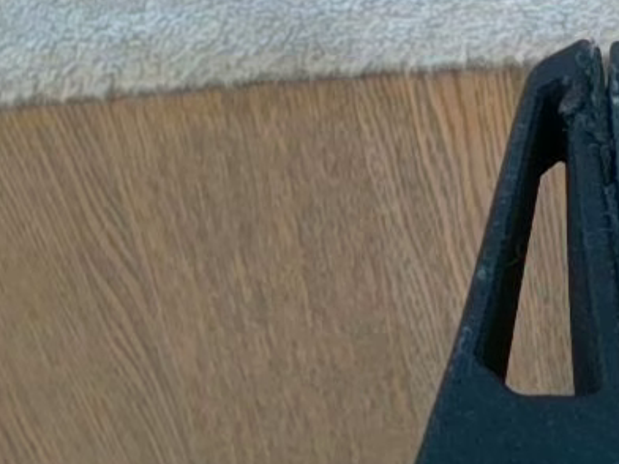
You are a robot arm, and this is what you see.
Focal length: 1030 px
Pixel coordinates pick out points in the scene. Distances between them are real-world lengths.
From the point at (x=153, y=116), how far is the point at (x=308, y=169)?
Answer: 79 millimeters
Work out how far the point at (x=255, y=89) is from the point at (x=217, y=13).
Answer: 43 millimeters
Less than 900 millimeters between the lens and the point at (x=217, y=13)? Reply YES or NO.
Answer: YES
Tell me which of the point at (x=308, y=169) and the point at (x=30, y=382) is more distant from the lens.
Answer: the point at (x=30, y=382)
